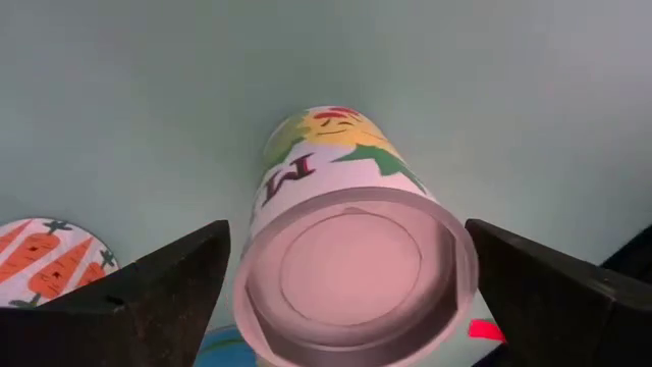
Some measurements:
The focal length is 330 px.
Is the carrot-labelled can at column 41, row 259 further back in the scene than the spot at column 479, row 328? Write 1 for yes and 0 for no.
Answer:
0
